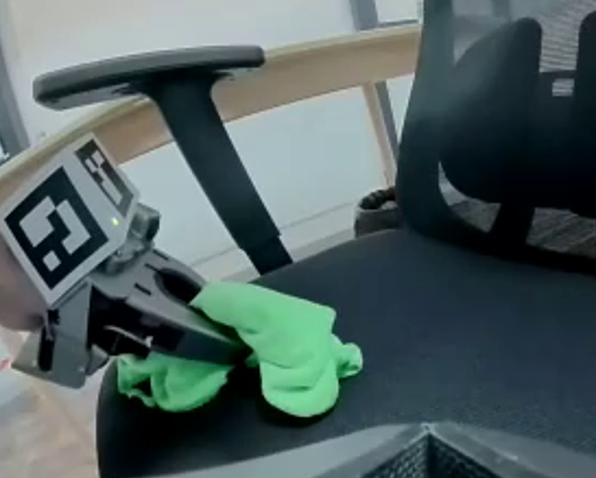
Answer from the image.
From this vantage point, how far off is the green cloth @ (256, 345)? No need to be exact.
~23cm.
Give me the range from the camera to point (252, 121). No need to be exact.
~161cm.
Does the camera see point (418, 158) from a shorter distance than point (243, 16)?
Yep.
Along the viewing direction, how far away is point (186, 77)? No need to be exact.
~37cm.
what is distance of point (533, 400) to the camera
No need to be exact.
~14cm.
